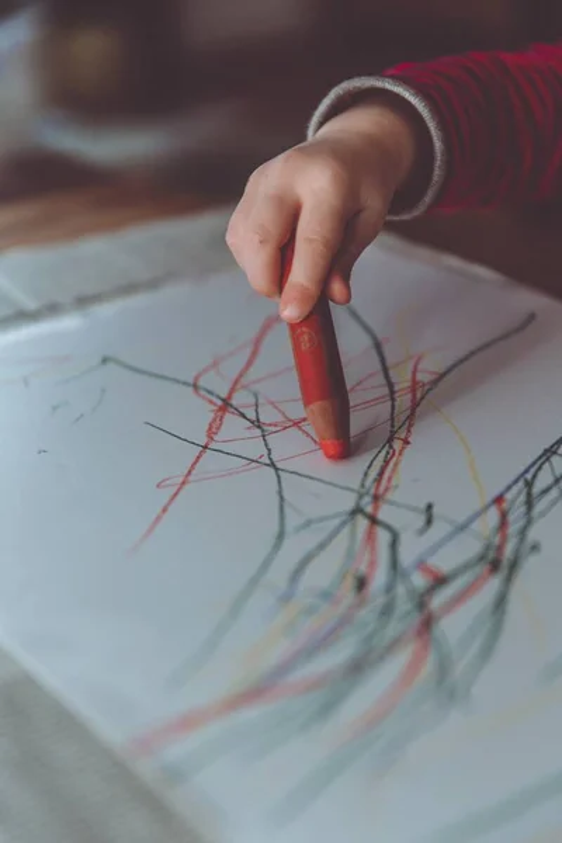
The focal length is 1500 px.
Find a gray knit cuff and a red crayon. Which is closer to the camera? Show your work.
Gray knit cuff: pixel (415, 100), depth ≈ 51.4 cm
Red crayon: pixel (321, 374), depth ≈ 43.3 cm
Compare the depths: 43.3 < 51.4
Closer: red crayon
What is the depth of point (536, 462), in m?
0.42
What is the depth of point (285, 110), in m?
0.68
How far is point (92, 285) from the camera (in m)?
0.55
